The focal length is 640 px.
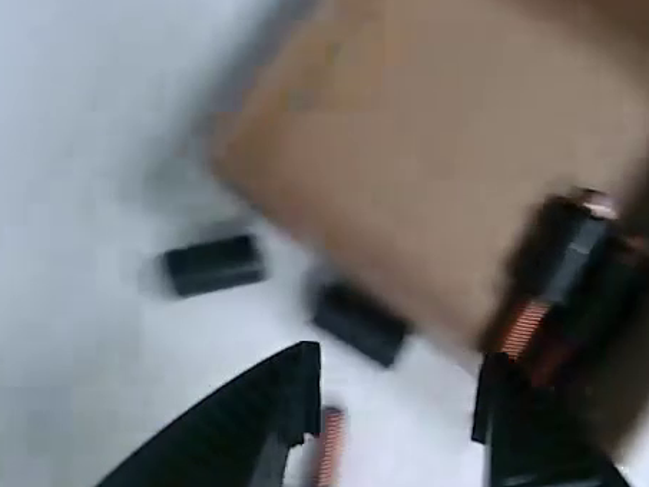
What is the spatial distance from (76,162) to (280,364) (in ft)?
0.492

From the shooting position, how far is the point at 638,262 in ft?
0.706

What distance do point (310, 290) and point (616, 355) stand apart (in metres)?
0.109

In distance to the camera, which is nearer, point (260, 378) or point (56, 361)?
point (260, 378)

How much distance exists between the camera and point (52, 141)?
0.242 meters

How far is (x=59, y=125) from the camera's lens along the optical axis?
24.3 centimetres

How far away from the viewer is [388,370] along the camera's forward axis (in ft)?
0.724

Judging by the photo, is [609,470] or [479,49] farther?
[479,49]

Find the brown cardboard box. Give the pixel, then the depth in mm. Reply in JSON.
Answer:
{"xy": [433, 102], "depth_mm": 246}

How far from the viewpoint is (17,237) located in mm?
237

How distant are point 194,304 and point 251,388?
0.398 ft

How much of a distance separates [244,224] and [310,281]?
32 millimetres

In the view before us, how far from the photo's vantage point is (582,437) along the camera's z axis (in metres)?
0.100

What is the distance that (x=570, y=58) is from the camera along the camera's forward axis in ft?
0.815

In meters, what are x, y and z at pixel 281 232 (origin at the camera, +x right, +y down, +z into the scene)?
(-0.016, -0.004, 0.239)

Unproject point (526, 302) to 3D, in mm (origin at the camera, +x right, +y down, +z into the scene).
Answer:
(71, 21, 224)

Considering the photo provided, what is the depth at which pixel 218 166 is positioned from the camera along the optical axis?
192mm
